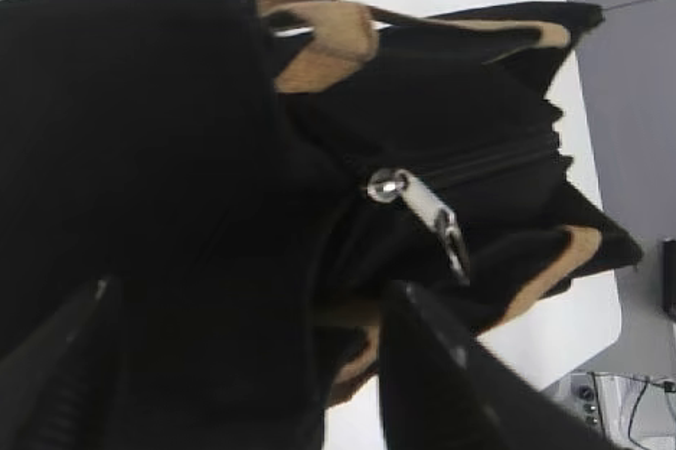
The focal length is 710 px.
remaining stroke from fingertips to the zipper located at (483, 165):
0.117 m
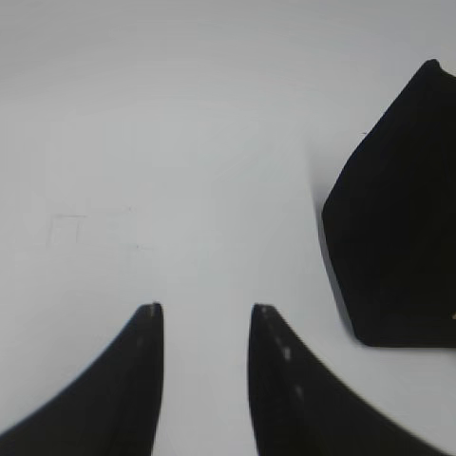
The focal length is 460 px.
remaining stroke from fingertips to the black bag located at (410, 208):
0.220 m
